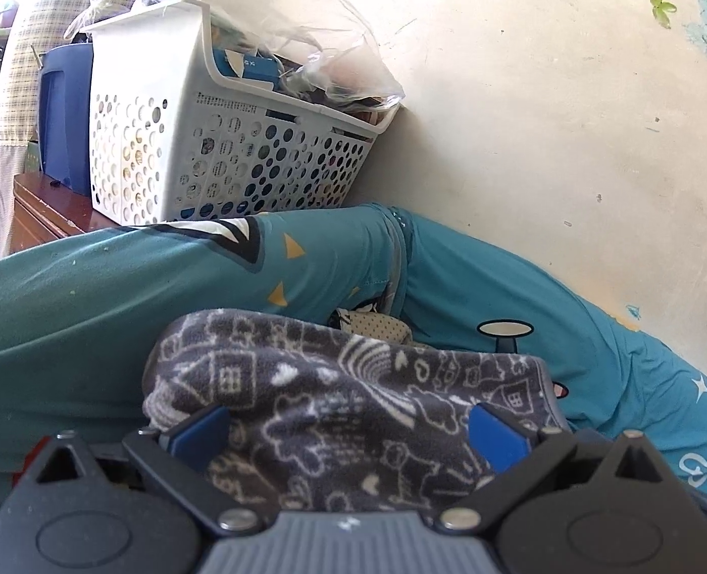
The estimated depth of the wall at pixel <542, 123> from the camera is 47.5 cm.
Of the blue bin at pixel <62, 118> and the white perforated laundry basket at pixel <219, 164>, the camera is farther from the blue bin.
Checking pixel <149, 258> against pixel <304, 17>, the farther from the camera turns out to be pixel <304, 17>.
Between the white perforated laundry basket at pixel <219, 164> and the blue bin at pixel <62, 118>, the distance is 31.3 cm.
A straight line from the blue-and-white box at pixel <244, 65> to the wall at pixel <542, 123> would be 42.5 cm long.
